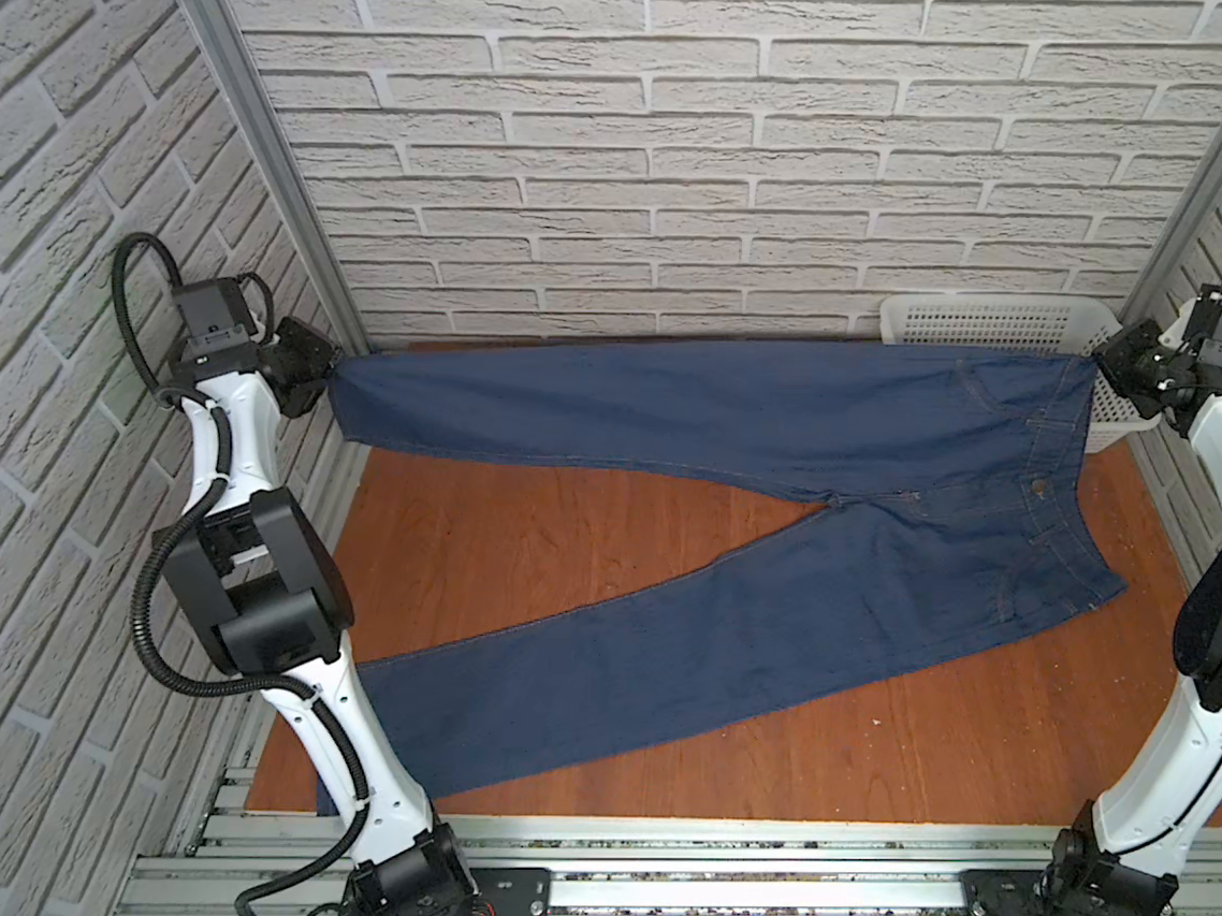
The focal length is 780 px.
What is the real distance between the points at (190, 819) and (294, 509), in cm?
53.8
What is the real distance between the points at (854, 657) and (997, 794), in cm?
20.4
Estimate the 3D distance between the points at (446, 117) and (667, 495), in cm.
56.1
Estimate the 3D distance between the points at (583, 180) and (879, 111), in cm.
39.6
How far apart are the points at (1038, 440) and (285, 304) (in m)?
1.018
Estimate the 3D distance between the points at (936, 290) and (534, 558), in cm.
71.9
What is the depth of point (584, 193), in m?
1.061
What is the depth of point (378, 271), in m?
1.150
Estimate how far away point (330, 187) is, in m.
1.044
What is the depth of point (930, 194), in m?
1.073
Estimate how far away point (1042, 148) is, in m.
1.011
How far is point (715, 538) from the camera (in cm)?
103.0
